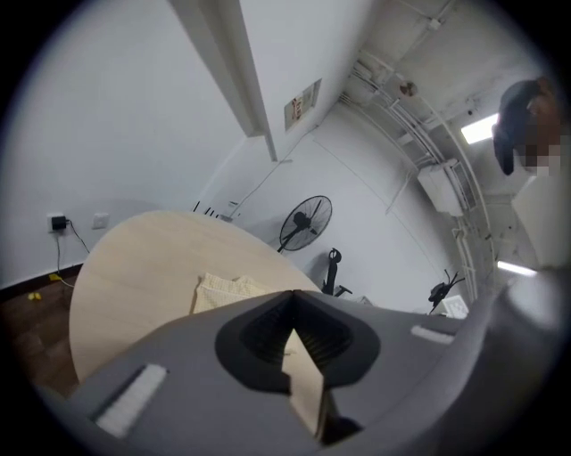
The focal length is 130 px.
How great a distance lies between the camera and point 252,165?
1356 millimetres

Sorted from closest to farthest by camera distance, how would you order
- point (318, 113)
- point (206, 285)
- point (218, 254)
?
1. point (206, 285)
2. point (218, 254)
3. point (318, 113)

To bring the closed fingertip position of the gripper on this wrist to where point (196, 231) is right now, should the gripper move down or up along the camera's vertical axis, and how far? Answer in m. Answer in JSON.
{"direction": "up", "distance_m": 0.033}

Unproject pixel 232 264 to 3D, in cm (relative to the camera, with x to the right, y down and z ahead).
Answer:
(-19.5, 13.5, 42.9)

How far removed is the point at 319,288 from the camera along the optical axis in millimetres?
1962

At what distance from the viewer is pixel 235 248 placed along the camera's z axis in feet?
1.768

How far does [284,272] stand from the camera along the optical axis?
27.04 inches

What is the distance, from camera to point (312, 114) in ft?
4.584

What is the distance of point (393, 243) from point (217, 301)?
2.546 metres

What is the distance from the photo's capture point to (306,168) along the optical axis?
1.822 metres

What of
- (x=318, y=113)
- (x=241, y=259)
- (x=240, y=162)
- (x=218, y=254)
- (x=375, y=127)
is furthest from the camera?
(x=375, y=127)

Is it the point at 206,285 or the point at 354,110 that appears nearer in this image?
the point at 206,285

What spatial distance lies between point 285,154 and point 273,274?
5.414 feet

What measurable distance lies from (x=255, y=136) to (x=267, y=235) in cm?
126.0

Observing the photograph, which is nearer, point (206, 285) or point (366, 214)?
point (206, 285)

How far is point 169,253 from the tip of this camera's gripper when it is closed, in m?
0.341

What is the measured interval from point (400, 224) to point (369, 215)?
0.657 meters

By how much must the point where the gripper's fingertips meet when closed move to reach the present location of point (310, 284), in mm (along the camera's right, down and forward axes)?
(128, 322, 695)

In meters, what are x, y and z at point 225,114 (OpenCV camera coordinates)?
(-0.418, -0.729, 0.675)

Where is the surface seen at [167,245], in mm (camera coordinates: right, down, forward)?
(-318, 52, 276)

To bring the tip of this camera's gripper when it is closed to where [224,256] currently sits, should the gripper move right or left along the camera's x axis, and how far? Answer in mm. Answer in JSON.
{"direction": "left", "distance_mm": 235}

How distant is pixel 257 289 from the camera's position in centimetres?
38.0

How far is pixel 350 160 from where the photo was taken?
182.3 cm

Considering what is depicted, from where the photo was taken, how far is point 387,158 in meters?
1.813

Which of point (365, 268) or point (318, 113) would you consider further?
point (365, 268)

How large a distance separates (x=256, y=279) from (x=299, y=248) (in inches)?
51.29

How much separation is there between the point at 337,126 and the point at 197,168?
2.059 metres
